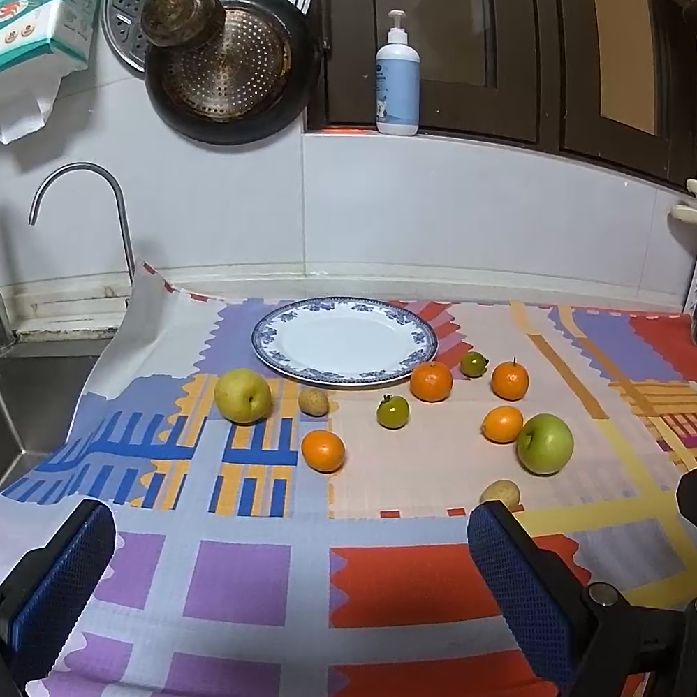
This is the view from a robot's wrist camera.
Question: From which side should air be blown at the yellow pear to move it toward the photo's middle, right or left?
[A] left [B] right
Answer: A

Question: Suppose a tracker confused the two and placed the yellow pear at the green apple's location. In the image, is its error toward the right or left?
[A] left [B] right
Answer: B

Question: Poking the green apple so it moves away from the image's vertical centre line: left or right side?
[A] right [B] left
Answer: B

